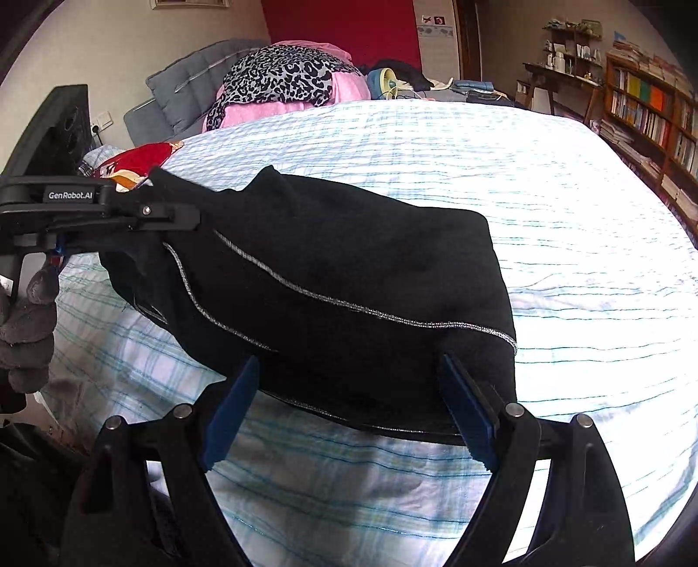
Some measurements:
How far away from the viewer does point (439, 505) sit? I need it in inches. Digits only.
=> 3.7
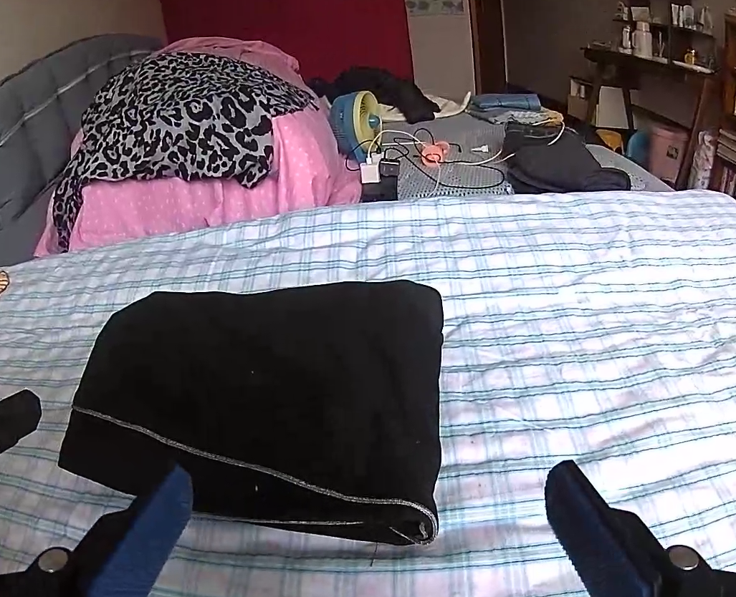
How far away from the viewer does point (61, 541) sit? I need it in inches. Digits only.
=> 9.2
